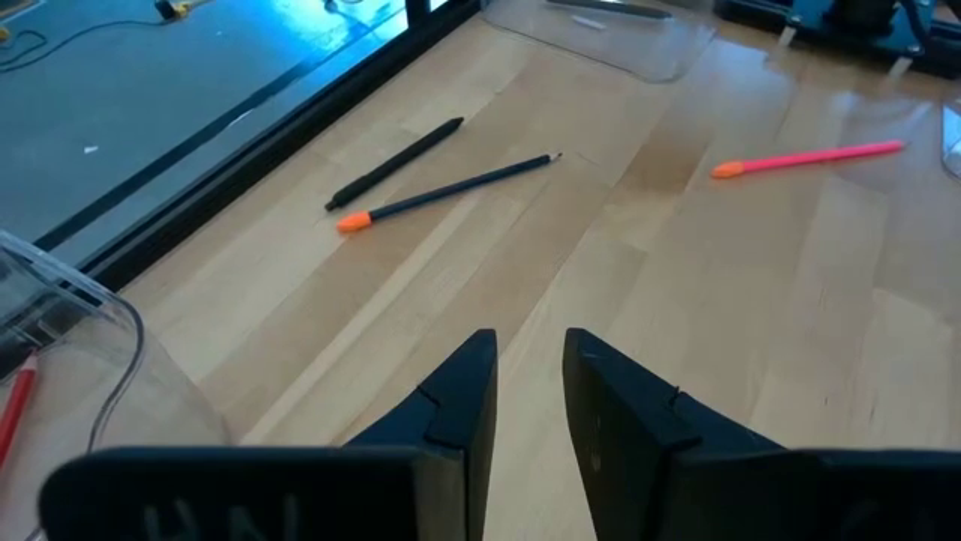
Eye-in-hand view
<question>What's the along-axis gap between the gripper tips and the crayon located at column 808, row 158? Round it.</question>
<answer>0.31 m</answer>
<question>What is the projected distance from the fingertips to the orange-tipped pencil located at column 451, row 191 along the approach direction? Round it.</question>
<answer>0.28 m</answer>
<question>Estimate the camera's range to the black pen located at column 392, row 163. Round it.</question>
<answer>0.39 m</answer>
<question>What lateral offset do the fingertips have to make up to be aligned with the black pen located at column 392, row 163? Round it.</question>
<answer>0.09 m left</answer>
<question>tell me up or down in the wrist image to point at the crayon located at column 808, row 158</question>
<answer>Up</answer>
